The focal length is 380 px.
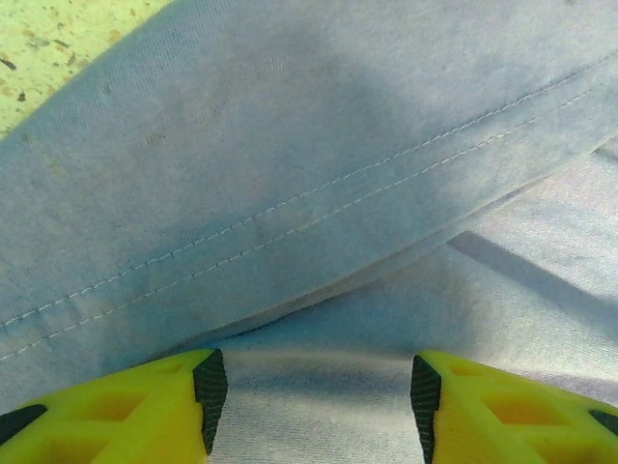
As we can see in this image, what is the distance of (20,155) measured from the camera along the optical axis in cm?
9.0

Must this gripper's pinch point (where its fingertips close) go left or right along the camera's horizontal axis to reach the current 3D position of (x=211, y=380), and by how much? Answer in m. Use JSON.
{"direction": "left", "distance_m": 0.024}

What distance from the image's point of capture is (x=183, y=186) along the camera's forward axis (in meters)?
0.100

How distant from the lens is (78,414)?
0.063 m

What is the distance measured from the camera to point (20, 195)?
0.299ft

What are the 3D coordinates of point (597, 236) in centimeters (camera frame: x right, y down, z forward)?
(9.3, 0.2, 12.0)

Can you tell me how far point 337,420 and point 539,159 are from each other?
0.326 ft

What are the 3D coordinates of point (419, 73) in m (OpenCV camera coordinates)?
(0.033, -0.047, 0.111)

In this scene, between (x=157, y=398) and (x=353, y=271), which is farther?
(x=353, y=271)

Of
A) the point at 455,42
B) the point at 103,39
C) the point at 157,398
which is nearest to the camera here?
the point at 157,398

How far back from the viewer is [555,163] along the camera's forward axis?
0.116 meters

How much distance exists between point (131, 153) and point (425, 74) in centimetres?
8.6

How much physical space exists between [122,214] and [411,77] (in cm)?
9.0

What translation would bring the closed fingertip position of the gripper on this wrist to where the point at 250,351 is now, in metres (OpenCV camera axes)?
(-0.017, -0.002, 0.007)

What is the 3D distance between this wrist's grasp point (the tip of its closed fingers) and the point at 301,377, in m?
0.013

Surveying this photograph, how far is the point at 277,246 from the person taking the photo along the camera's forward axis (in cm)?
10.3

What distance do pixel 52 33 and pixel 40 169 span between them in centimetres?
3.2

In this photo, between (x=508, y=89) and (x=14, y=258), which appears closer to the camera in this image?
(x=14, y=258)

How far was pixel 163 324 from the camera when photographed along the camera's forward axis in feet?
0.316

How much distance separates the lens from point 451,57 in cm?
11.2

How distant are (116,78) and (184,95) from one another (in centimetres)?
1.7

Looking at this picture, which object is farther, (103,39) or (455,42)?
(455,42)

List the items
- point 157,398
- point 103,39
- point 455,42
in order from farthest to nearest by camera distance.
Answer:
1. point 455,42
2. point 103,39
3. point 157,398

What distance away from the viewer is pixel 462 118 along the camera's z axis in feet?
0.368

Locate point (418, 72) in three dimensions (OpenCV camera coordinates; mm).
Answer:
(32, -47, 111)

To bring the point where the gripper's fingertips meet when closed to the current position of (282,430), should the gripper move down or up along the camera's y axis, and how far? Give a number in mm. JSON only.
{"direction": "down", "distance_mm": 22}

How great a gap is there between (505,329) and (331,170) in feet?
0.230
